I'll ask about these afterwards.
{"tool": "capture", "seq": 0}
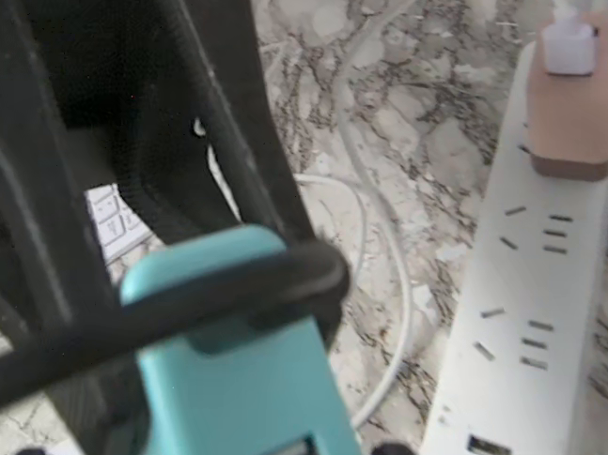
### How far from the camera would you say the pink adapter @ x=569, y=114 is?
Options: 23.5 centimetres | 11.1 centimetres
23.5 centimetres

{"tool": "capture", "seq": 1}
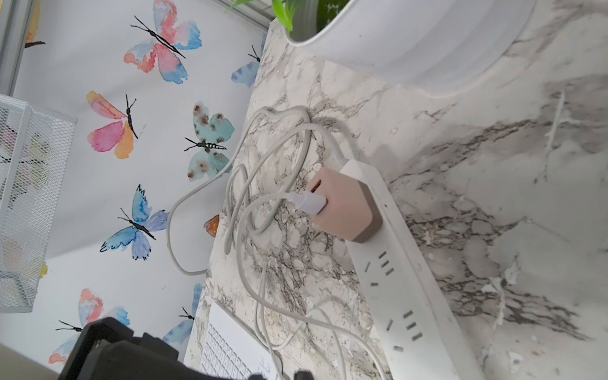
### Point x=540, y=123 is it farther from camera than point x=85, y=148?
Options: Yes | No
No

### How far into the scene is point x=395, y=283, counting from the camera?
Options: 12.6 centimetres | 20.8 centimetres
20.8 centimetres

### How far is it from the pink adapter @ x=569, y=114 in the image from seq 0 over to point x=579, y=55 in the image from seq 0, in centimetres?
2.1 centimetres

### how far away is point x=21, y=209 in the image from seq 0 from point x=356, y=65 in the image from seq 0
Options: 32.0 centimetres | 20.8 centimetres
32.0 centimetres

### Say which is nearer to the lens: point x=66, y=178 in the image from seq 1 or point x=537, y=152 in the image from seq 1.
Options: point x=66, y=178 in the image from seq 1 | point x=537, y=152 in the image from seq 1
point x=537, y=152 in the image from seq 1

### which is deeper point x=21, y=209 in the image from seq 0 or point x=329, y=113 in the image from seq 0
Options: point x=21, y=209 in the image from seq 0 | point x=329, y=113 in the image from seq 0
point x=329, y=113 in the image from seq 0

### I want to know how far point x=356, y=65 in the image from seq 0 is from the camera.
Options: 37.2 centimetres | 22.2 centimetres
37.2 centimetres

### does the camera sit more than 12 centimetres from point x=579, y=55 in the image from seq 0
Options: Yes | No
Yes

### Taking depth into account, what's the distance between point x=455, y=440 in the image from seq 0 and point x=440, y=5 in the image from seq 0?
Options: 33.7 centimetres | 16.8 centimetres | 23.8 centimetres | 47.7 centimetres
23.8 centimetres

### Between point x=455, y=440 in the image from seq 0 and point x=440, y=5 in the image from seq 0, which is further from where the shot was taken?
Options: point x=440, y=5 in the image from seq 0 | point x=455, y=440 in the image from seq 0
point x=440, y=5 in the image from seq 0

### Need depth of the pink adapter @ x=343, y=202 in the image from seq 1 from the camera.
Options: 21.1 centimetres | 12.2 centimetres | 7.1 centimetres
21.1 centimetres

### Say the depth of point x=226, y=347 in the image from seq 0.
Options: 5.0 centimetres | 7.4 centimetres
7.4 centimetres

